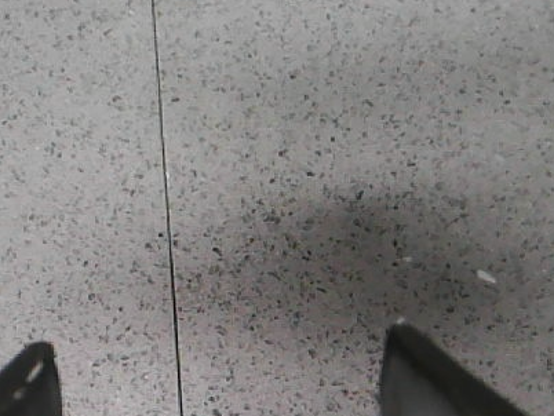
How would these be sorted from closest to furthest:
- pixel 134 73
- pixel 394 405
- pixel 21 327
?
pixel 394 405 → pixel 21 327 → pixel 134 73

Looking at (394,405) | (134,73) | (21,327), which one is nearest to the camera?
(394,405)

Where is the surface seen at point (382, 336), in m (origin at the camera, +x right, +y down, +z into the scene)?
(0.041, 0.050, 0.272)

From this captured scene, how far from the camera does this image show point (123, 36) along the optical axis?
0.945 feet

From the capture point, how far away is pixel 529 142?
0.29 metres

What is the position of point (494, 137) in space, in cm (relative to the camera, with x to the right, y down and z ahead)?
(8.8, -2.9, 28.8)

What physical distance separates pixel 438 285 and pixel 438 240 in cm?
1.8

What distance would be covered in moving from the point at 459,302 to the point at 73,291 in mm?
153

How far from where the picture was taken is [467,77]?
0.29 metres

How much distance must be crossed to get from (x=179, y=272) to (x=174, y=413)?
0.06 meters

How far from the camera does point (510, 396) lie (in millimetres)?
271

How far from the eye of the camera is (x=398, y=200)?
282 mm

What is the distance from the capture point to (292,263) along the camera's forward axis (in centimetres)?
27.5

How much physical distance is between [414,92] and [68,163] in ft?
0.48

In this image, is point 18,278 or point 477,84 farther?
point 477,84

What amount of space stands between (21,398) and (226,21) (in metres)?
0.23

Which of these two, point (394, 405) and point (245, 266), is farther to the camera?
point (245, 266)

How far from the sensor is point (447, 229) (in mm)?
281

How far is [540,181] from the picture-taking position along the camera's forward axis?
286mm

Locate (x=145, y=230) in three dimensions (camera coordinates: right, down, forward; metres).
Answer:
(-0.054, 0.009, 0.274)

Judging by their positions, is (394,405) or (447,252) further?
(447,252)

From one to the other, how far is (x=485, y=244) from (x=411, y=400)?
0.19m

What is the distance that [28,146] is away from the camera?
0.911 feet
